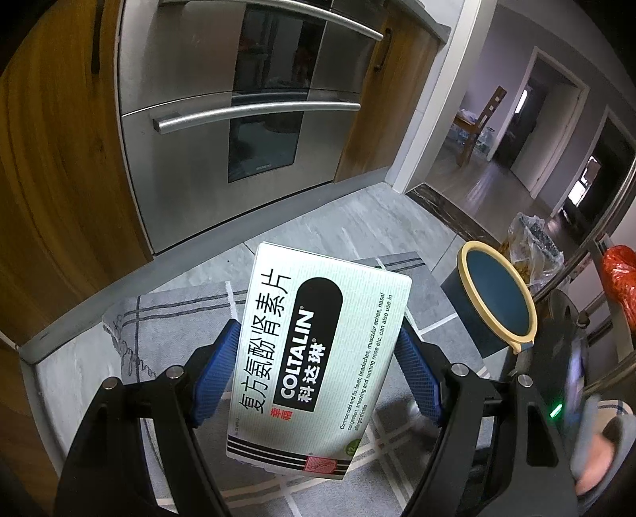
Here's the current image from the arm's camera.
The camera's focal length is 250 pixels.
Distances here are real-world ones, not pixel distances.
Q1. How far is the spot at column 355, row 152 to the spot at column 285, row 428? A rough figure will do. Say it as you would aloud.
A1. Eighty-two centimetres

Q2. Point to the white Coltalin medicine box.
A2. column 318, row 358

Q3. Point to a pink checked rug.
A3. Not visible

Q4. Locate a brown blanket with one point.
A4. Not in frame

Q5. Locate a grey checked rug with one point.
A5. column 179, row 318

